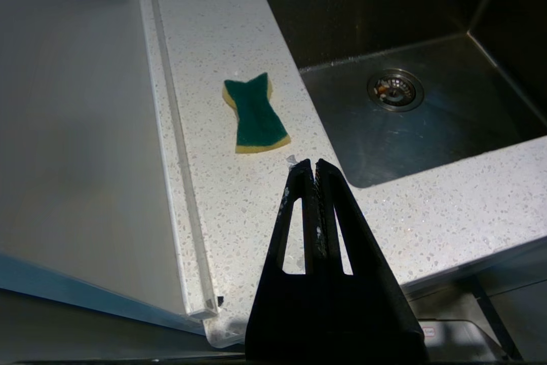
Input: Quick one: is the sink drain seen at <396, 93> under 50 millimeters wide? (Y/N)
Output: N
